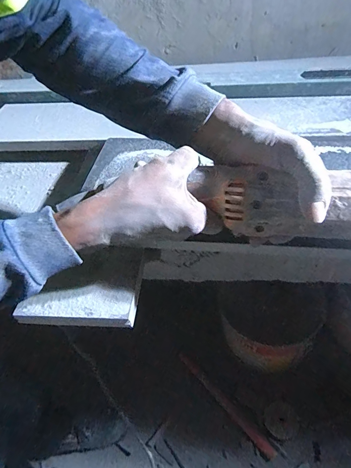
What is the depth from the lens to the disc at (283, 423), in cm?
90.5
